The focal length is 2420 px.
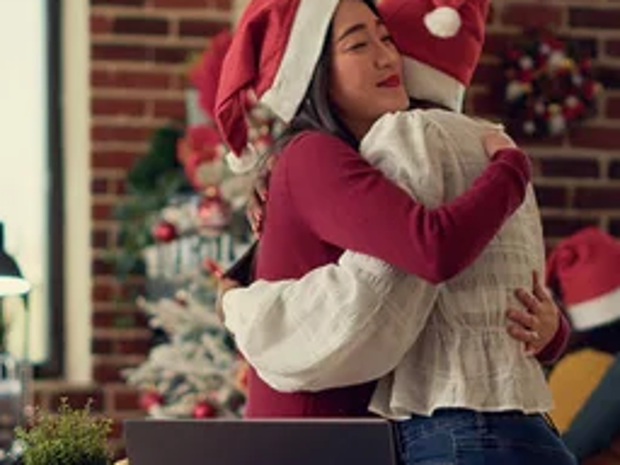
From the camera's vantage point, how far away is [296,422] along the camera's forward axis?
2411 mm

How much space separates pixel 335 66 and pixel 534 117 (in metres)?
3.10

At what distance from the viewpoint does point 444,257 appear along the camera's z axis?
289cm

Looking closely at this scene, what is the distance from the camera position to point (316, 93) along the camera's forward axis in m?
3.16

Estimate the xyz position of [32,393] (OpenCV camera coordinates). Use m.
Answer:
(-0.85, 0.49, 7.39)

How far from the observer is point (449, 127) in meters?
3.09

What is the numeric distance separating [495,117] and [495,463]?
335 cm

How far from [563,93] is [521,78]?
134 millimetres

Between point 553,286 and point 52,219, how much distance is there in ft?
8.35

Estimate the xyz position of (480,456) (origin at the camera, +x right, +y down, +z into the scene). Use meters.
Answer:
(0.21, 0.27, 2.97)

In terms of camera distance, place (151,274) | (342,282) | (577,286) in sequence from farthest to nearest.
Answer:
(151,274)
(577,286)
(342,282)

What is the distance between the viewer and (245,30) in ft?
10.7

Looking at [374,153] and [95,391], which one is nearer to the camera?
[374,153]

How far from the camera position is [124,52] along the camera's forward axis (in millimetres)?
7708

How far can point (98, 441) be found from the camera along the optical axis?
9.93 feet

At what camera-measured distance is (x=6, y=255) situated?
6.80 m

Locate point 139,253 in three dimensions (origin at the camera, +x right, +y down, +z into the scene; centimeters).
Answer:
(-52, 6, 738)

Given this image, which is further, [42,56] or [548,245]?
[42,56]

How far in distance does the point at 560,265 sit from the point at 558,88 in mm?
739

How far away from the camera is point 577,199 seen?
6376mm

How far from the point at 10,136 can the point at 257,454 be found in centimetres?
551

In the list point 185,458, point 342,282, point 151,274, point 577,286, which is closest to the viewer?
point 185,458

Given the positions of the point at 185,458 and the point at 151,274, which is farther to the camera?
the point at 151,274
